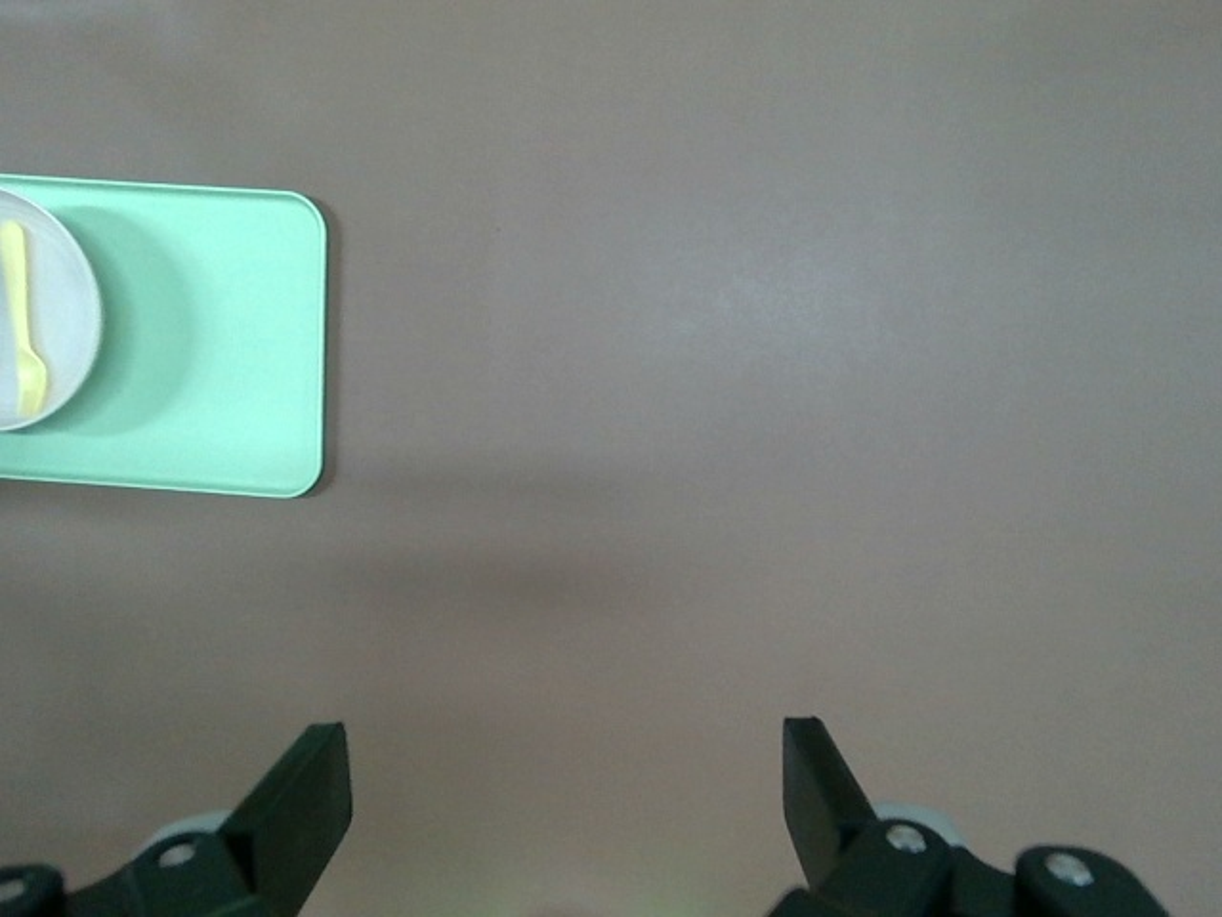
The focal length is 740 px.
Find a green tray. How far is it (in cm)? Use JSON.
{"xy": [201, 396], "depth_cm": 65.6}
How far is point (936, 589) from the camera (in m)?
0.65
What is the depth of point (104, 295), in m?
0.65
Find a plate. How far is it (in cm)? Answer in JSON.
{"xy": [65, 304], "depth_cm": 64.8}
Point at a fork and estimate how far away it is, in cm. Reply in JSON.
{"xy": [31, 371], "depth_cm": 65.3}
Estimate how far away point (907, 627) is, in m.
0.66
